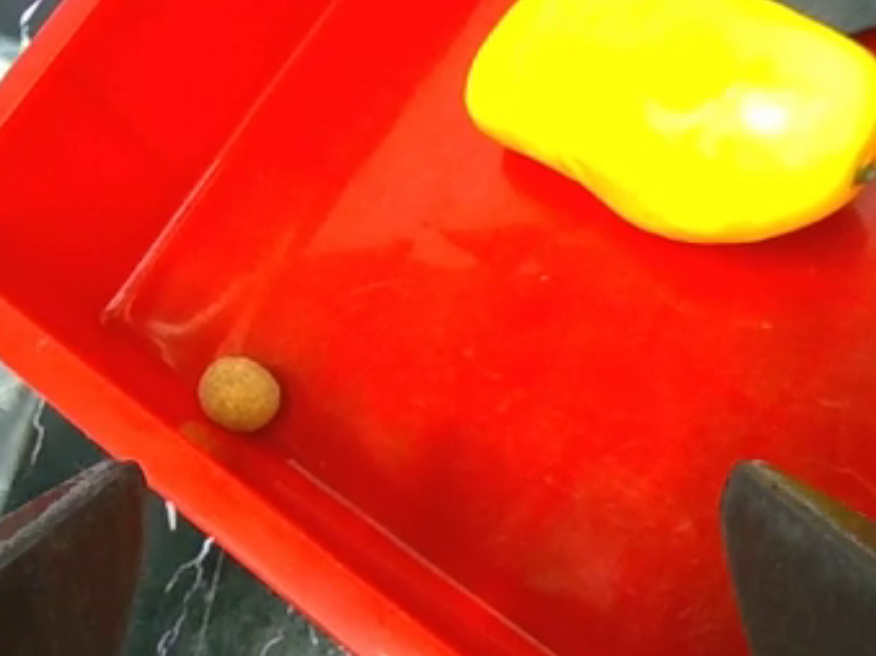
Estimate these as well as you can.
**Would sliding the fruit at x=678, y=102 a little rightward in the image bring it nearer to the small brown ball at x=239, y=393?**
no

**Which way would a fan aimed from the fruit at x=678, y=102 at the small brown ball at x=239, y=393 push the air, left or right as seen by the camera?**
left

